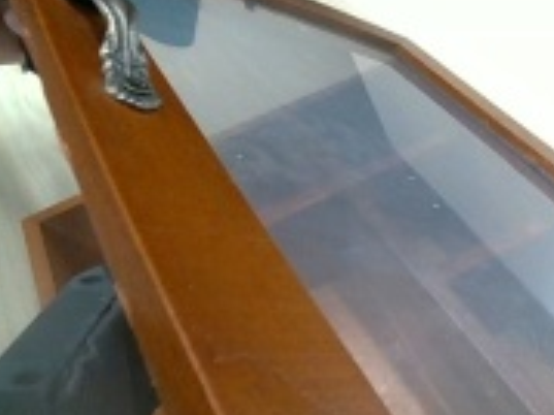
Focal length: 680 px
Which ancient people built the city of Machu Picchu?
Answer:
The Inca built Machu Picchu.
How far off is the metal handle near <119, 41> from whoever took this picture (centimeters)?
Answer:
14.1
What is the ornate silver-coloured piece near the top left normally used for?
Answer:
Pulling a door open
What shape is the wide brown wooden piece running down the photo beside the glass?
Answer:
It is a long, straight, flat strip.
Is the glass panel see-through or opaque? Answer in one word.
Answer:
See-through
